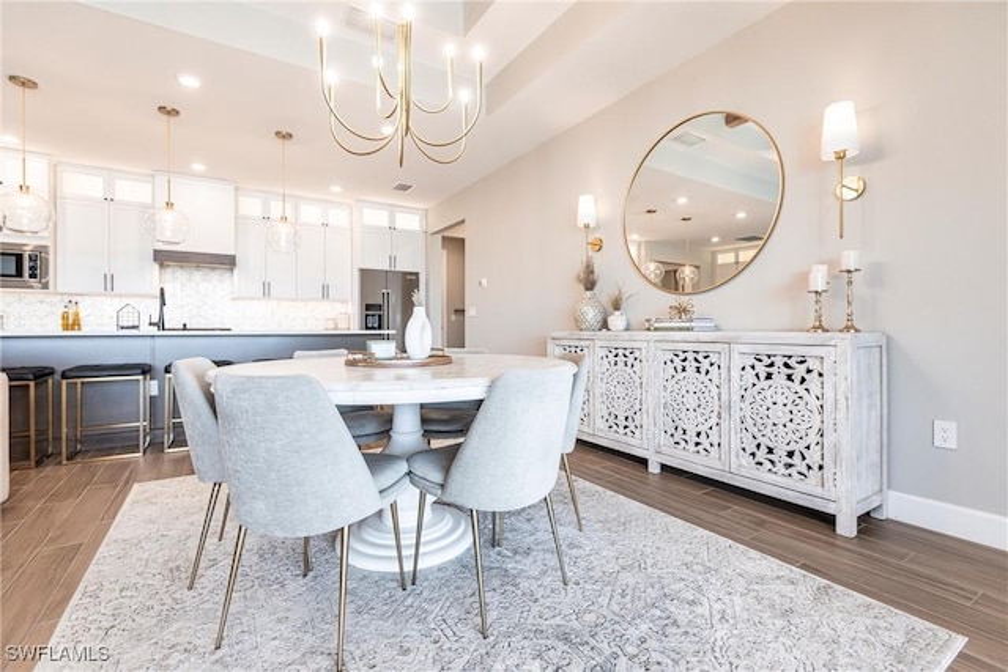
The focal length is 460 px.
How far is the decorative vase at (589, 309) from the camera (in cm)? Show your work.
Edges: (589, 291), (589, 332)
Actual span ≈ 32.2 cm
Apparent span = 332 - 291 = 41 px
Distance from the camera = focal length × actual span / apparent span = 460 × 32.2 / 41 = 361.3 cm
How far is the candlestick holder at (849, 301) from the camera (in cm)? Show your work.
Edges: (850, 270), (850, 332)
Actual span ≈ 31.0 cm
Apparent span = 332 - 270 = 62 px
Distance from the camera = focal length × actual span / apparent span = 460 × 31.0 / 62 = 230.0 cm
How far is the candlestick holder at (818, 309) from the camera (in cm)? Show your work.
Edges: (818, 291), (818, 332)
Actual span ≈ 21.5 cm
Apparent span = 332 - 291 = 41 px
Distance from the camera = focal length × actual span / apparent span = 460 × 21.5 / 41 = 241.2 cm
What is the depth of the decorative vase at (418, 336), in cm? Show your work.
Edges: (418, 306), (418, 359)
Actual span ≈ 24.2 cm
Apparent span = 359 - 306 = 53 px
Distance from the camera = focal length × actual span / apparent span = 460 × 24.2 / 53 = 210.0 cm
